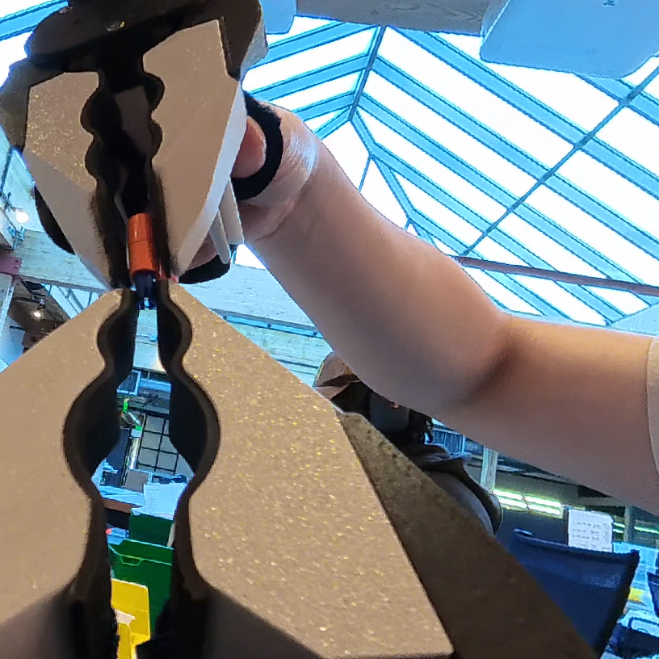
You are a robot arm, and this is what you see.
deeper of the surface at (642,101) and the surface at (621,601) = surface at (642,101)
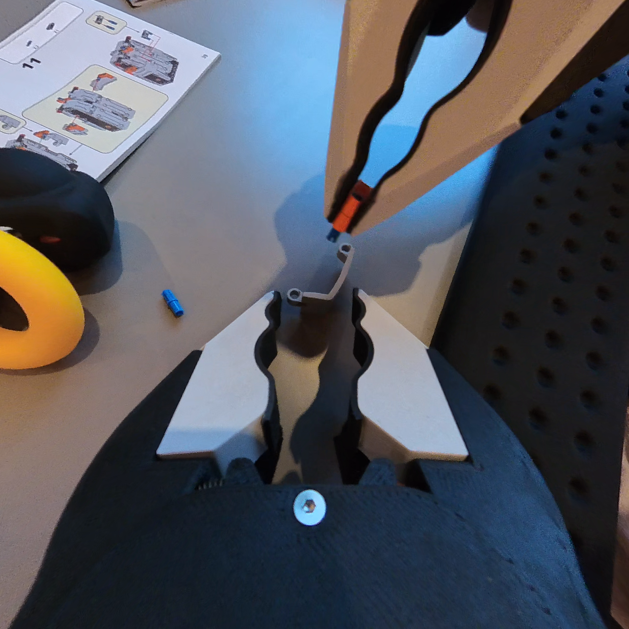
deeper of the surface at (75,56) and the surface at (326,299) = surface at (75,56)
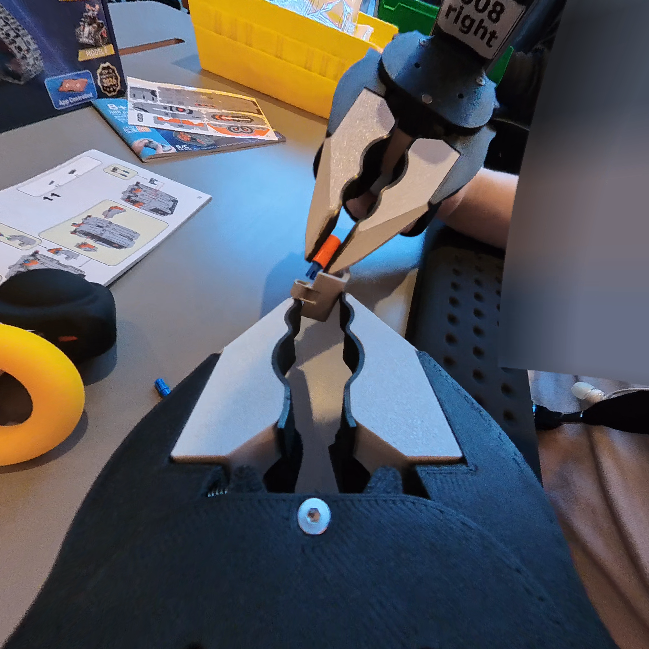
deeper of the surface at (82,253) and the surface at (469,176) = surface at (82,253)
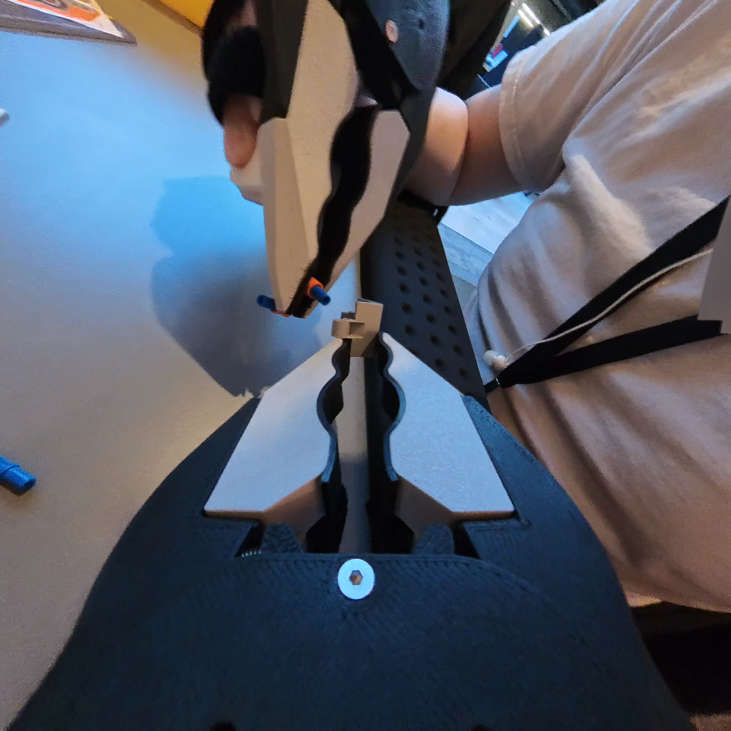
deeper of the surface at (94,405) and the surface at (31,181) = surface at (31,181)
